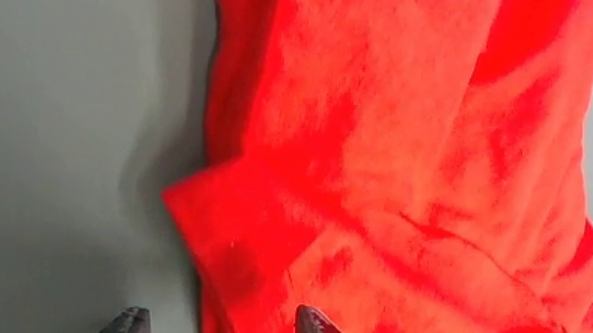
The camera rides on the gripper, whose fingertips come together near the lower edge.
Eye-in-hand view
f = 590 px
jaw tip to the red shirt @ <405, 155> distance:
8 cm
